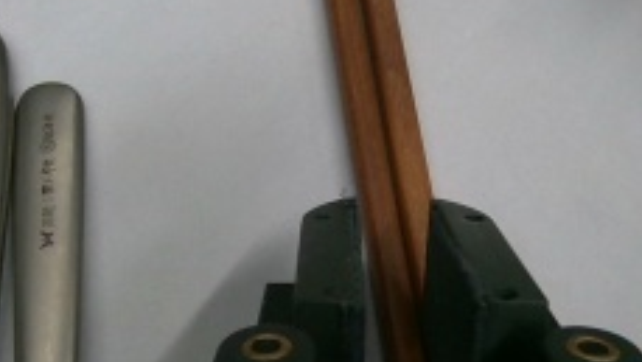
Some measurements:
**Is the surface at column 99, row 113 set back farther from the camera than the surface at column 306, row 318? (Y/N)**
Y.

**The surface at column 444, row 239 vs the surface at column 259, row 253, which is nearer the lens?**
The surface at column 444, row 239.

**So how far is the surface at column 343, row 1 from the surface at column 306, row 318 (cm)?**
9.1 cm.

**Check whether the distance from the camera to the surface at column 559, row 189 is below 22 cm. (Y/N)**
Y.

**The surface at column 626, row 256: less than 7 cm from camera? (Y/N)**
N.

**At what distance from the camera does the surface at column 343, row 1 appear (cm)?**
14.3 cm.

